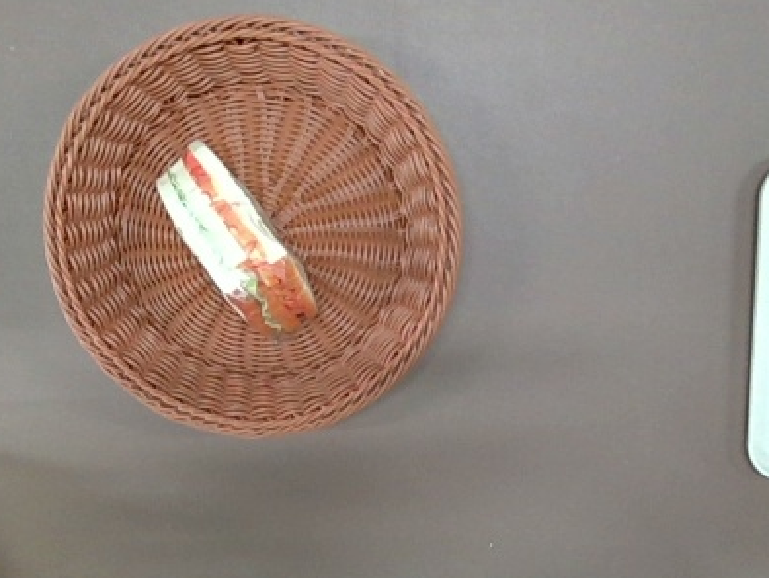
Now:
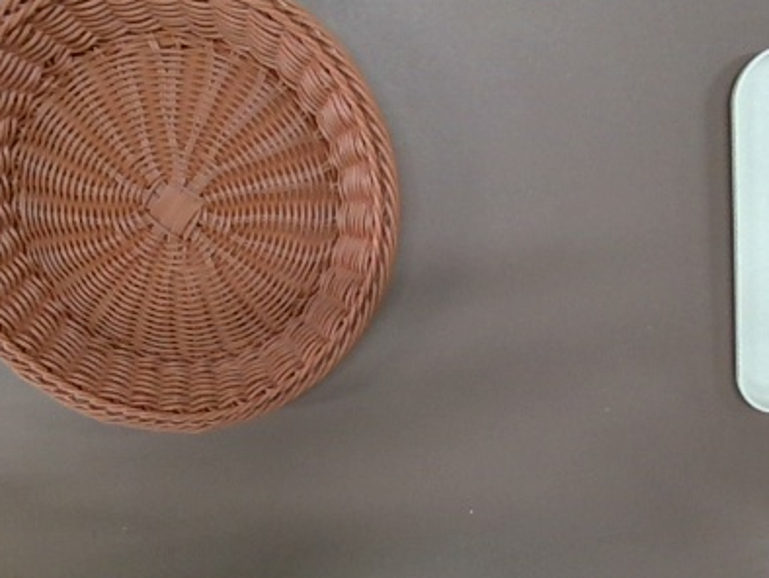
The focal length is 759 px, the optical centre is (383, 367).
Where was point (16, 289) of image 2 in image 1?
[109, 293]
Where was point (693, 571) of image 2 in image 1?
out of view
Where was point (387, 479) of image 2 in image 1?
[417, 505]
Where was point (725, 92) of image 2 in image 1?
[755, 187]
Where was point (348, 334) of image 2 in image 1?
[402, 364]
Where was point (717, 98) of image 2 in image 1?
[747, 192]
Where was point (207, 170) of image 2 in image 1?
[293, 207]
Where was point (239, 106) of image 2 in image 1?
[327, 154]
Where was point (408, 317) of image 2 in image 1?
[454, 357]
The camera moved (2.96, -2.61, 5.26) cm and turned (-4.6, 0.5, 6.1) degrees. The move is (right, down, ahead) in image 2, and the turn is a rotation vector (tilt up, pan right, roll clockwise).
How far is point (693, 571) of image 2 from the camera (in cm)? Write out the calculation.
Same point in image 1: out of view, so can't triangulate
Depth ≈ 62.9 cm
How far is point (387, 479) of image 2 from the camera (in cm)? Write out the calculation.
Same point in image 1: (417, 505)
Lens distortion: small
Corrected for the turn = (417, 505) rotated by (4.6, -0.5, -6.1) degrees = (421, 439)
Parallax in y = 439 - 479 = -40 px
Pixels from centre = 439 - 367 = 72 px
Depth = (focal length · move down - pixels from centre · move ahead) / parallax = (759 · (-2.61) - 72 · 5.26) / (-40) = (-1980.99 - 378.72) / (-40) = -2359.71 / (-40) = 59.0 cm
